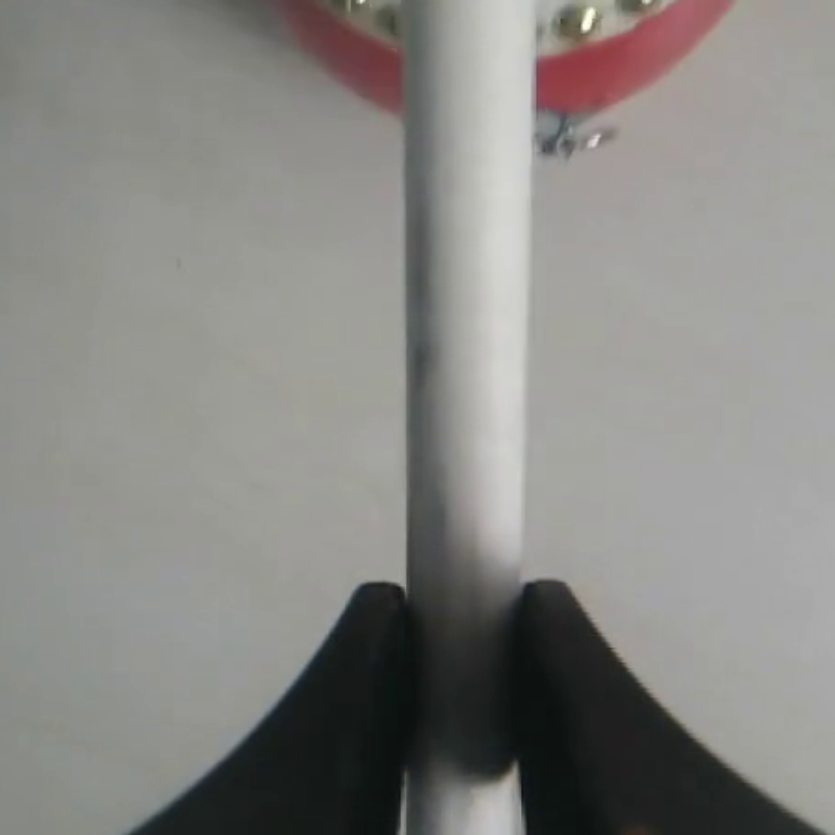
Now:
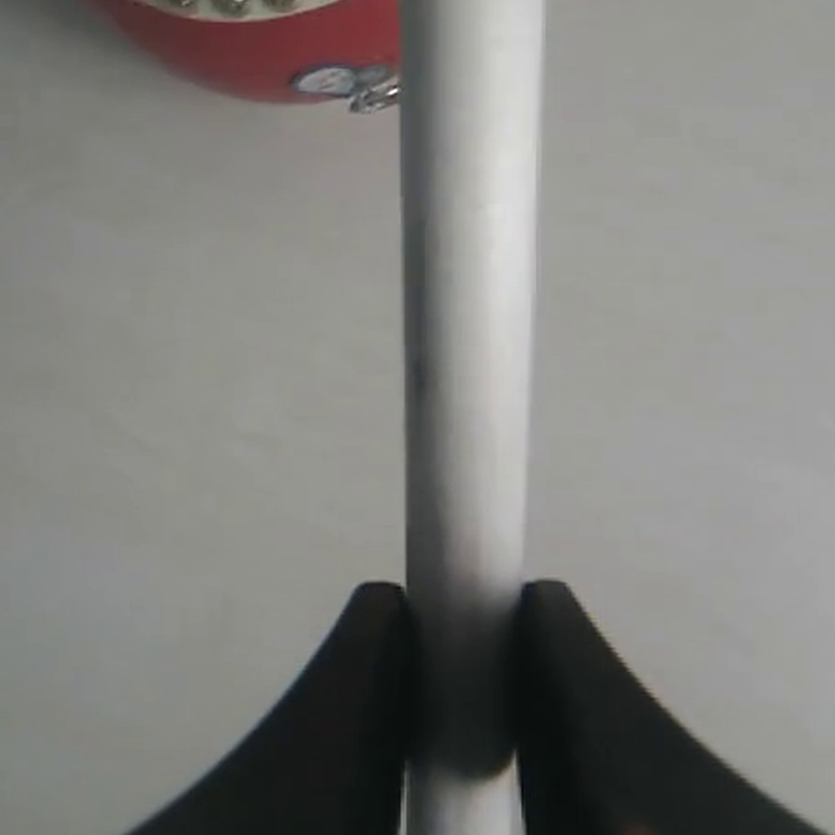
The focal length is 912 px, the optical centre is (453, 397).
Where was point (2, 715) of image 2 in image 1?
[91, 730]
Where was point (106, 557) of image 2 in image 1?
[212, 586]
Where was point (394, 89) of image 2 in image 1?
[596, 137]
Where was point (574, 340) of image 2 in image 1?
[736, 418]
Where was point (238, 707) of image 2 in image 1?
hidden
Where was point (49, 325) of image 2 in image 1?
[176, 340]
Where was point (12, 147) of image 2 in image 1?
[155, 147]
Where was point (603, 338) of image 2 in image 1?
[769, 420]
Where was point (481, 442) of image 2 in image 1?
moved
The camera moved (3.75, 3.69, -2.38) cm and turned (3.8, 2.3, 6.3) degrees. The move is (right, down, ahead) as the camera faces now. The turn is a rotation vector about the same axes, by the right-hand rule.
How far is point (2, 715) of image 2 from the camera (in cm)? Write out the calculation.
Same point in image 1: (91, 730)
Lens distortion: small
Corrected for the turn = (91, 730) rotated by (-3.8, -2.3, -6.3) degrees = (81, 848)
Shift in y = 848 - 715 = 133 px
Pixels from centre = 848 - 397 = 451 px
Depth = (focal length * move down - pixels from centre * move ahead) / shift = (912 * 3.69 - 451 * (-2.38)) / 133 = (3365.28 - (-1073.38)) / 133 = 4438.66 / 133 = 33.4 cm
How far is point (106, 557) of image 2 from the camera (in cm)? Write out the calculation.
Same point in image 1: (212, 586)
Lens distortion: small
Corrected for the turn = (212, 586) rotated by (-3.8, -2.3, -6.3) degrees = (194, 681)
Shift in y = 681 - 557 = 124 px
Pixels from centre = 681 - 397 = 284 px
Depth = (focal length * move down - pixels from centre * move ahead) / shift = (912 * 3.69 - 284 * (-2.38)) / 124 = (3365.28 - (-675.92)) / 124 = 4041.2 / 124 = 32.6 cm
